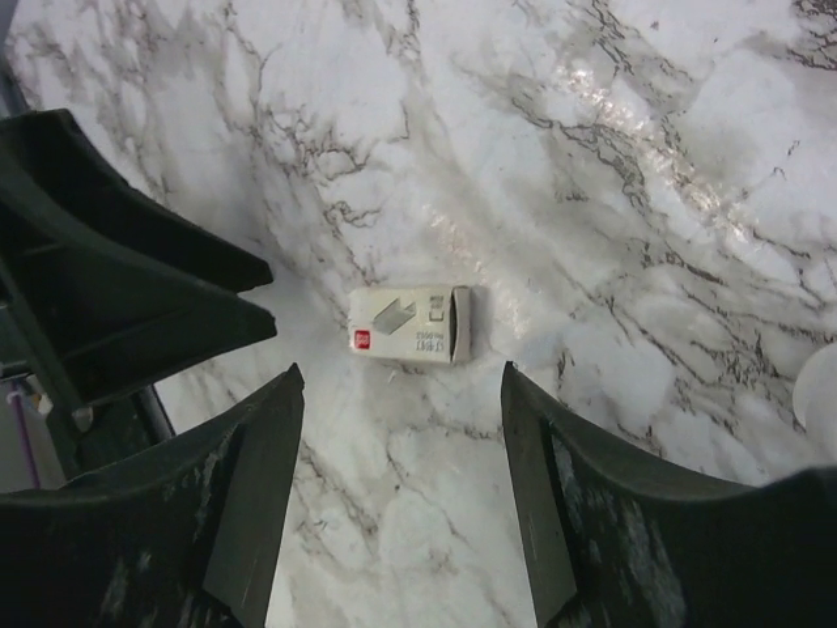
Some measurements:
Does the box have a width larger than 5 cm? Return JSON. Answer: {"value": false}
